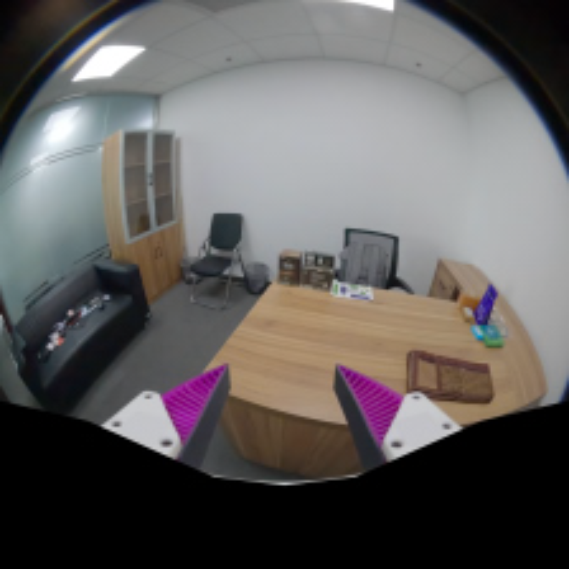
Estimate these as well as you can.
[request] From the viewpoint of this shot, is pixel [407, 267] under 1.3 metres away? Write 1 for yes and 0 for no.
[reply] 0
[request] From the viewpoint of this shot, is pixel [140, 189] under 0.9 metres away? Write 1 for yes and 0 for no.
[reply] 0
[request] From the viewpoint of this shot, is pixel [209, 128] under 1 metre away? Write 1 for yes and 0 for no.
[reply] 0
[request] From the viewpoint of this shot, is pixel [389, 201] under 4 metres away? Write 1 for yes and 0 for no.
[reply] 1
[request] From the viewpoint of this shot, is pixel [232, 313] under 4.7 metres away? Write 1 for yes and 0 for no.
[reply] 1
